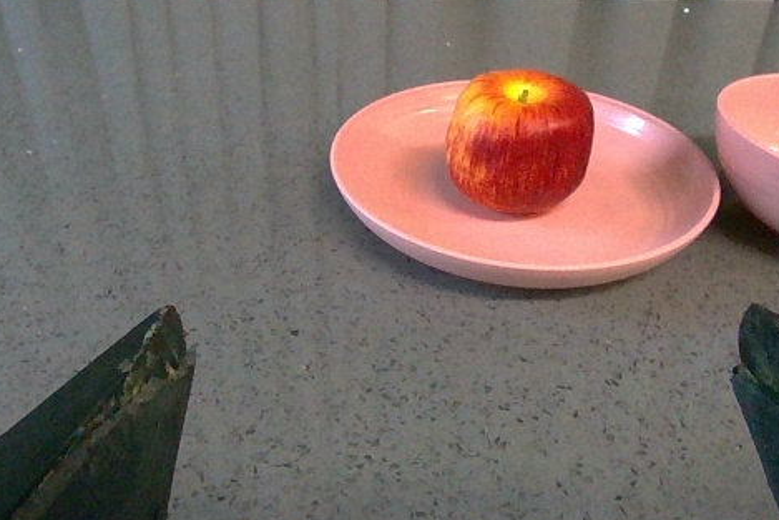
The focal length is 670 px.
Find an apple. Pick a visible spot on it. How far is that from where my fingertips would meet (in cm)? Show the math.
Where the fingertips would meet: at (447, 315), depth ≈ 10.2 cm
Apple: at (520, 123), depth ≈ 29.4 cm
Ahead = object depth − fingertip depth = 29.4 − 10.2 = 19.2 cm
Right of the fingertips ≈ 4.9 cm
Down from the fingertips ≈ -4.4 cm
Straight-line distance = √(ahead² + right² + down²) = √(19.2² + 4.9² + (-4.4)²) = 20.3 cm
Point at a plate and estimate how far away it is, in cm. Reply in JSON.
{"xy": [646, 198], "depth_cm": 34.4}
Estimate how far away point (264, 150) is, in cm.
40.8
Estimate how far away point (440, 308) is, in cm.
27.9
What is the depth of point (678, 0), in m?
0.720
